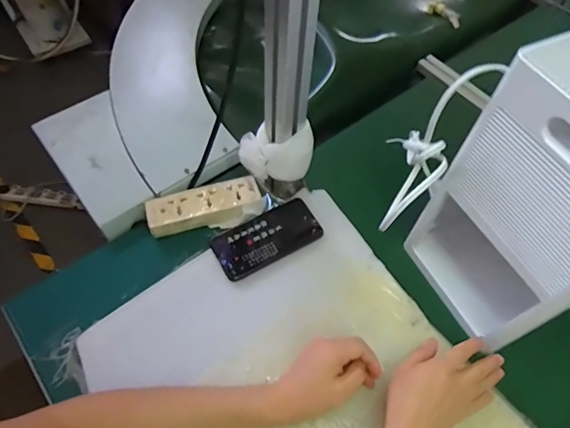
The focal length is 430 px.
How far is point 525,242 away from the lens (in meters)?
0.45

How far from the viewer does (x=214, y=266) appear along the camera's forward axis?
61.4 cm

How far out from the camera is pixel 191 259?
2.062ft

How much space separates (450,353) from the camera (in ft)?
1.67

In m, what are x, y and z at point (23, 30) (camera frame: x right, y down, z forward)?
(-1.255, -0.881, 2.069)

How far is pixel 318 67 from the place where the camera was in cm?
80.7

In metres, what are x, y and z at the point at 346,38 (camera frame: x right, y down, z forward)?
(0.119, -0.343, 0.842)

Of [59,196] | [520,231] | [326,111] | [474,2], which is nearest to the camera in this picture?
[520,231]

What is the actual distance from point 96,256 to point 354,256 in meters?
0.38

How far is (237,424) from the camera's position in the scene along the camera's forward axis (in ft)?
1.50

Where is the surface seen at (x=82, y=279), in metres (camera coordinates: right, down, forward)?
(-0.293, 0.095, 0.622)

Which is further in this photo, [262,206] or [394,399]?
[262,206]

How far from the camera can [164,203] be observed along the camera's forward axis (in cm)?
64.9

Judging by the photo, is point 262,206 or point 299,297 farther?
point 262,206

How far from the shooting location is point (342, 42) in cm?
83.6

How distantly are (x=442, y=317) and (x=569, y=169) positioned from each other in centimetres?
40.5

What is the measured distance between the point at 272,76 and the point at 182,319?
1.104 ft

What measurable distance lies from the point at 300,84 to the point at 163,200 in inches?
11.20

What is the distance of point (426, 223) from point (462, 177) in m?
0.13

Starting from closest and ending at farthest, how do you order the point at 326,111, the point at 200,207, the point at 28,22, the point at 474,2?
the point at 200,207, the point at 326,111, the point at 474,2, the point at 28,22

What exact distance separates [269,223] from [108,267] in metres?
0.24

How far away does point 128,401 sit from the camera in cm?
42.9
